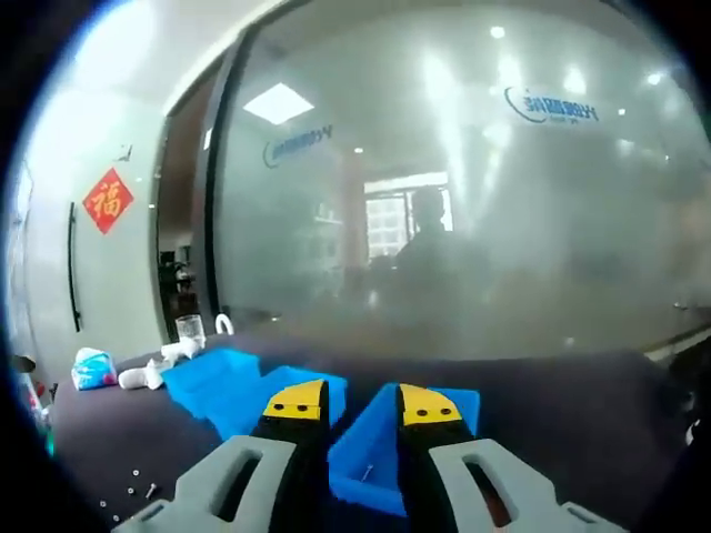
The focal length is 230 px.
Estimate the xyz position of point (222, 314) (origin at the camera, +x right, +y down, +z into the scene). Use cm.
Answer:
(-49.0, 13.7, 67.6)

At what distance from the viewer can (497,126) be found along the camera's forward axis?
350mm

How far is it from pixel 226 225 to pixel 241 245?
117mm

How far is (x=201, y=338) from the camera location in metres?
0.52

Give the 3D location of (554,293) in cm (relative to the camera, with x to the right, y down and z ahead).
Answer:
(35.9, 3.8, 35.0)

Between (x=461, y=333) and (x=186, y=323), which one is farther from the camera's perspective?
(x=186, y=323)

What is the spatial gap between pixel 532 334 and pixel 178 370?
667 millimetres

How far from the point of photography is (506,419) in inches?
8.80

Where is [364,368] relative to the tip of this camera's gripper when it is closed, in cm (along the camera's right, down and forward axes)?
(-1.8, 12.9, 31.0)

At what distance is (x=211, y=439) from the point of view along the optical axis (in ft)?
0.65

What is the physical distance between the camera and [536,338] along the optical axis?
37.2cm

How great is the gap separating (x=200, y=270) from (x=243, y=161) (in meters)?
0.41

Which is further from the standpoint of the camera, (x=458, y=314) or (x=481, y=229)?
(x=458, y=314)

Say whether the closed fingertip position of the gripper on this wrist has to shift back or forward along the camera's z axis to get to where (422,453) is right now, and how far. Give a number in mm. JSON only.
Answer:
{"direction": "back", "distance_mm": 72}

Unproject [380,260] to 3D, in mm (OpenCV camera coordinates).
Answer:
(25, -28, 484)

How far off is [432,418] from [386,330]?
43.2 cm

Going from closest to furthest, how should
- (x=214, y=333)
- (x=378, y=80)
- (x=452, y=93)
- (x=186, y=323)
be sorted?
(x=452, y=93) < (x=378, y=80) < (x=186, y=323) < (x=214, y=333)

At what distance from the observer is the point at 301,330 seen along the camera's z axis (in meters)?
0.59

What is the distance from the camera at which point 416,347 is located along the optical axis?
1.565 ft

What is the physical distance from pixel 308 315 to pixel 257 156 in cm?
50.1

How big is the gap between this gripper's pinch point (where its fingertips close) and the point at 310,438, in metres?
0.07

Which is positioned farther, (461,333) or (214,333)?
(214,333)

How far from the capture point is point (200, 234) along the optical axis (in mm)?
674

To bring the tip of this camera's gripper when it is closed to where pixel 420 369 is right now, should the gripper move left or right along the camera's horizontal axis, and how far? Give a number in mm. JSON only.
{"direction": "right", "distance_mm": 87}

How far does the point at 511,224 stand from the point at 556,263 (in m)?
0.12

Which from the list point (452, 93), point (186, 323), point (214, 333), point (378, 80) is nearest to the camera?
point (452, 93)

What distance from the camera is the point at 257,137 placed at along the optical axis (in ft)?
1.93
